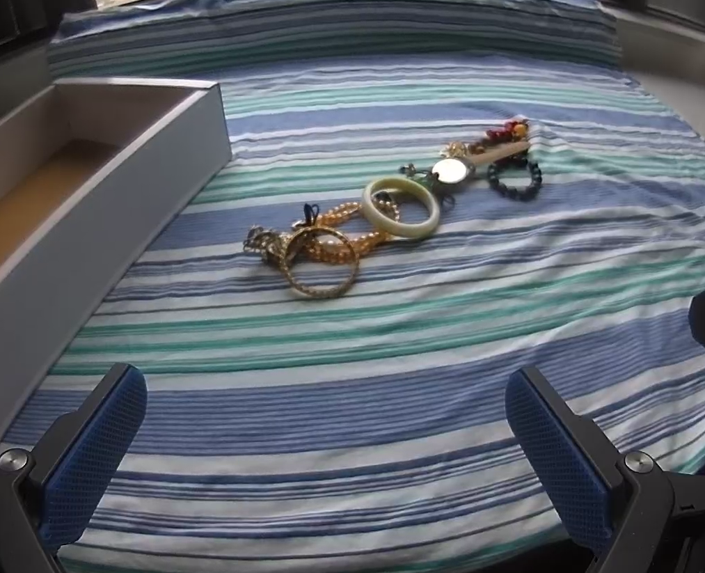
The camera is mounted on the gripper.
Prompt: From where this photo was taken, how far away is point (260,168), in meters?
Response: I'd estimate 0.461 m.

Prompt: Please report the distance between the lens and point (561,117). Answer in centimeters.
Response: Roughly 54.8 cm.

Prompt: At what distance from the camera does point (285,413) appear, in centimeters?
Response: It's about 28.1 cm away.

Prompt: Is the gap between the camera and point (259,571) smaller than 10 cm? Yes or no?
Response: no

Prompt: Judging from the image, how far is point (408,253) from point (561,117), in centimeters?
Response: Roughly 38.4 cm in a straight line.

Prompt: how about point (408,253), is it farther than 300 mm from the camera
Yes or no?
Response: yes

